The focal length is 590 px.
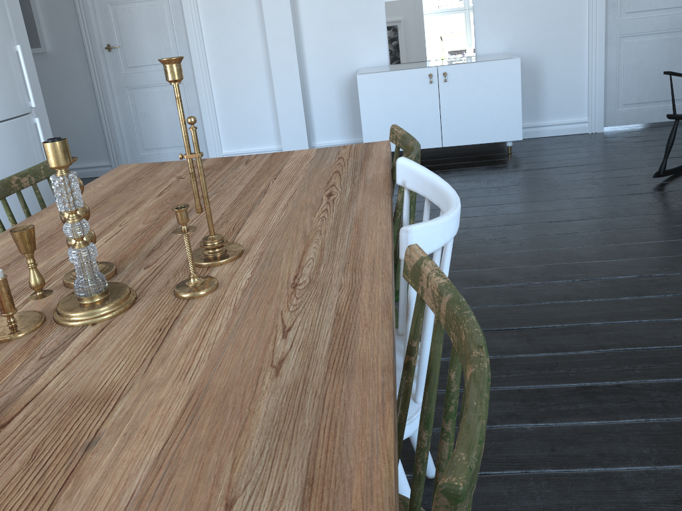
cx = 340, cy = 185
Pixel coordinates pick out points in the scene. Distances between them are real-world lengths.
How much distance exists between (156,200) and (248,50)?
3.49 meters

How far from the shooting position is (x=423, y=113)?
444 cm

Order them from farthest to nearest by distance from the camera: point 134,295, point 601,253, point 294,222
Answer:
point 601,253
point 294,222
point 134,295

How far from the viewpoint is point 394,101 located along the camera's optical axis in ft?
14.5

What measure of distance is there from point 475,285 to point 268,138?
304cm

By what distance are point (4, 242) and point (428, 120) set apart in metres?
3.41

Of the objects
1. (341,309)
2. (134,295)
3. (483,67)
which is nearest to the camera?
(341,309)

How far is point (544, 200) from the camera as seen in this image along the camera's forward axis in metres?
3.44

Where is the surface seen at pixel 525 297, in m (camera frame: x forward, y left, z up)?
(2.35, -0.74, -0.45)

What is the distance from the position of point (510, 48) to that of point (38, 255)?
13.9 feet

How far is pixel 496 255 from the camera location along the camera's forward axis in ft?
9.11

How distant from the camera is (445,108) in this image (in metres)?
4.42

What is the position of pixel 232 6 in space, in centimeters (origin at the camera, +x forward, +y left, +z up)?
(487, 90, 149)

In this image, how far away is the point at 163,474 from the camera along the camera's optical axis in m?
0.62

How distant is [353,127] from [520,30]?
1.58 metres

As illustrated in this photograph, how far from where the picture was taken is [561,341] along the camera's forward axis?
204 cm

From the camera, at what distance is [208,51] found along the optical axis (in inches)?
196

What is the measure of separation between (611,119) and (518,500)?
4.20m

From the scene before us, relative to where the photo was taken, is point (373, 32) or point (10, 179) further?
point (373, 32)

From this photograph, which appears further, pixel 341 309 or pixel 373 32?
pixel 373 32

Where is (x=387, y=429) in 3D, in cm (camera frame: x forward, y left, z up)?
(65, -5, -27)

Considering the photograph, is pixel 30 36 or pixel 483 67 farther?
pixel 30 36

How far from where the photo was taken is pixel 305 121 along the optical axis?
4.90m
